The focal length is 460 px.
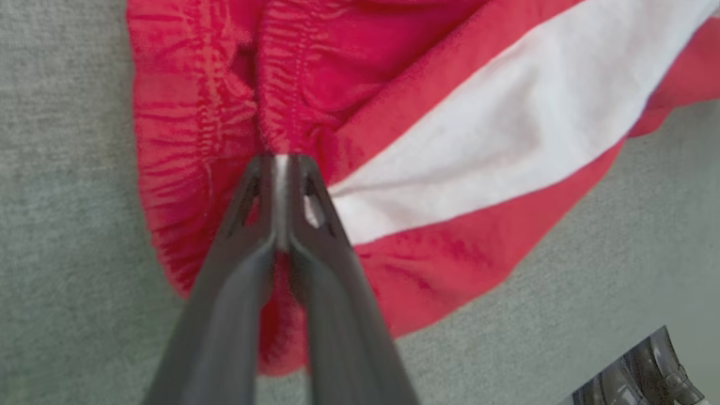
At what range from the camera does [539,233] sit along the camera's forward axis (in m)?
0.13

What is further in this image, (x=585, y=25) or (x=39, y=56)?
(x=585, y=25)

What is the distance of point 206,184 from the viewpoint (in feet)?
0.33

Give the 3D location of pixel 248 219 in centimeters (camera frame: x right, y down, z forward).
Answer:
(-2.2, 0.4, 9.2)

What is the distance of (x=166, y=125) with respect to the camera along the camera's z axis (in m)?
0.09

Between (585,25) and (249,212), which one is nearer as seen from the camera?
(249,212)

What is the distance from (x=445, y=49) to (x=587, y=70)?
0.143ft

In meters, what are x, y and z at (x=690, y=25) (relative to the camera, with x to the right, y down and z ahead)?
(0.097, -0.053, 0.147)

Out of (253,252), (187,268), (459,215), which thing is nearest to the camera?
(253,252)

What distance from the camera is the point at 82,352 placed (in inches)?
3.68

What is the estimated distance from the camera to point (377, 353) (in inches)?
2.56

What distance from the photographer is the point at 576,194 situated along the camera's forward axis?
138 mm

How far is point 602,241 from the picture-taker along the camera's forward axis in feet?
0.70

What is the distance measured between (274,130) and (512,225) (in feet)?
0.21

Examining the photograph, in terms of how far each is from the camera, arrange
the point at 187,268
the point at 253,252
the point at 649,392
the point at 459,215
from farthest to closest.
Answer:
the point at 649,392
the point at 459,215
the point at 187,268
the point at 253,252

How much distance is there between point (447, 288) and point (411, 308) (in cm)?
1.0

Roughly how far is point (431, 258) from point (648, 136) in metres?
0.16

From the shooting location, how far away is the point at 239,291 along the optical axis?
73 mm

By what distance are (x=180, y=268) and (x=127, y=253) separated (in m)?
0.01

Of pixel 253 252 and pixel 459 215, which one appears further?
pixel 459 215

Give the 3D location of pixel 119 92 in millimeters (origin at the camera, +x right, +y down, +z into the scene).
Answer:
(-52, -24, 91)

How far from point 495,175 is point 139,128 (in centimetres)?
8.7

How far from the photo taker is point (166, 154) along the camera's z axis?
0.09 meters
